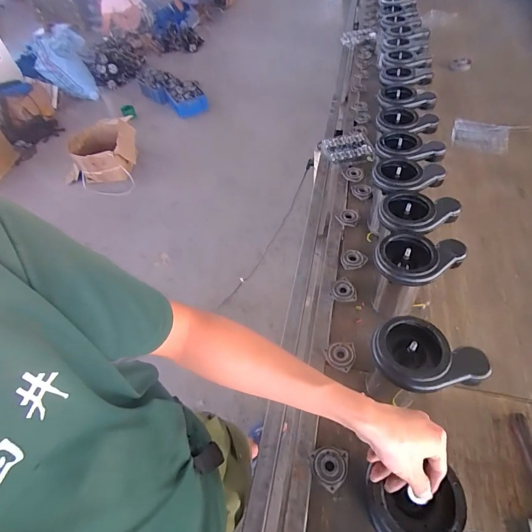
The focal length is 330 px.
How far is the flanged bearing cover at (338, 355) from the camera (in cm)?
70.6
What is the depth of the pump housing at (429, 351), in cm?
53.4
